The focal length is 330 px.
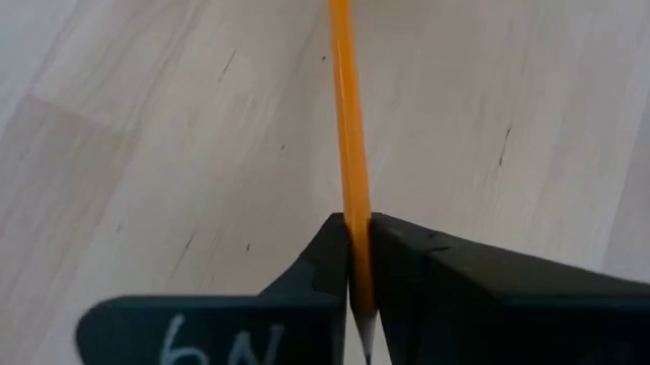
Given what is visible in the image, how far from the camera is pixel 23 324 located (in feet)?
0.41

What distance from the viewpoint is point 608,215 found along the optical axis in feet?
0.58

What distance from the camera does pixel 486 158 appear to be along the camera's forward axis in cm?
16.6

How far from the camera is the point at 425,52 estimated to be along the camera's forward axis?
166 millimetres

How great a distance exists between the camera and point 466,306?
4.7 centimetres

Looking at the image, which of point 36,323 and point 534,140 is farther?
point 534,140

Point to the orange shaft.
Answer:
(351, 208)

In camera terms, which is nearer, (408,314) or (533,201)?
(408,314)

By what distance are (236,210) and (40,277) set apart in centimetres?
7.8

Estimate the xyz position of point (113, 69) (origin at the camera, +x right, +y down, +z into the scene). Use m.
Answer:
(-0.089, -0.048, 0.140)

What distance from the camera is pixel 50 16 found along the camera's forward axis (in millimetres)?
138

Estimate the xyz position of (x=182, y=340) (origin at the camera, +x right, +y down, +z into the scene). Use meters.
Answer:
(-0.015, 0.017, 0.035)

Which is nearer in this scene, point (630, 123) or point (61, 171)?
point (61, 171)

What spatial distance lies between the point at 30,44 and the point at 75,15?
0.069 ft

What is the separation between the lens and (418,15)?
168mm

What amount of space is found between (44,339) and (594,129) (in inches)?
10.92

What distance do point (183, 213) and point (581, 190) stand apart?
0.20m

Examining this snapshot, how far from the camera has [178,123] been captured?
0.466ft
